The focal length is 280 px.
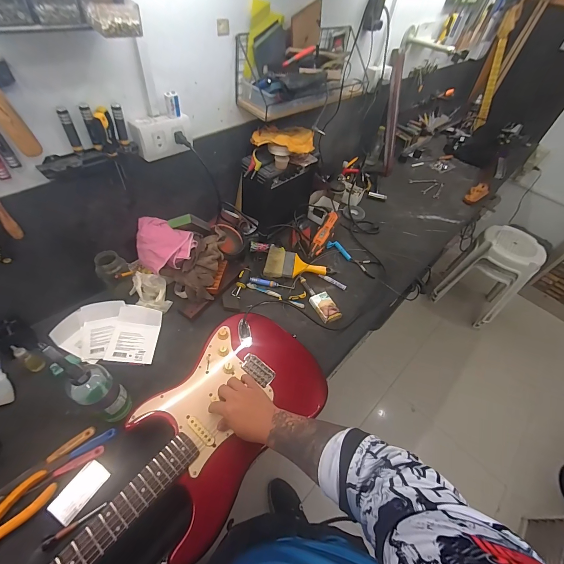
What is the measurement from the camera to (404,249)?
1024 millimetres

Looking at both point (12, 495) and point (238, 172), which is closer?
point (12, 495)

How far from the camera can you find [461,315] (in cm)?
183.8

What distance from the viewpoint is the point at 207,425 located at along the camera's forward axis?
22.03 inches

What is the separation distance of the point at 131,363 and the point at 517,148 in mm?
2267

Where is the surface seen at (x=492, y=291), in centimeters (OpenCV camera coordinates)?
(137.9, 6.2, 186.0)

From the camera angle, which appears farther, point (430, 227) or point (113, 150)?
point (430, 227)

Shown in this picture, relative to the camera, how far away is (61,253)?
0.650 m

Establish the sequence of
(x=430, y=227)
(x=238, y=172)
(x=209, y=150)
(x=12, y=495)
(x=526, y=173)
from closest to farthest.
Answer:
(x=12, y=495) < (x=209, y=150) < (x=238, y=172) < (x=430, y=227) < (x=526, y=173)

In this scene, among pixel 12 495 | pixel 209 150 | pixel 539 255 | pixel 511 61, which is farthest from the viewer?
pixel 511 61

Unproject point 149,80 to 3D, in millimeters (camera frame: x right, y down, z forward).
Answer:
(-264, -402, 569)

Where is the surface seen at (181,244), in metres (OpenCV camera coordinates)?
(-0.257, -0.096, 0.728)

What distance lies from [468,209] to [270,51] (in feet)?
3.421

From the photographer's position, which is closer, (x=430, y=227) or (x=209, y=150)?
(x=209, y=150)

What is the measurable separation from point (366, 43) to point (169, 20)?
68.4 cm

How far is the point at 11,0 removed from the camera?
13.62 inches

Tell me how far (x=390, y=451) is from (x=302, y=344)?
38.2cm

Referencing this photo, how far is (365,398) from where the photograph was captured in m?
1.417

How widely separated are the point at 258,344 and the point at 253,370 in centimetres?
7.3

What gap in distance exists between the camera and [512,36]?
5.323ft

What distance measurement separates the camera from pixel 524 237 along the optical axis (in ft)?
5.034

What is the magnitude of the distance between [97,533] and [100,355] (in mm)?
329

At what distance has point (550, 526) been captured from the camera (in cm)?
102.7
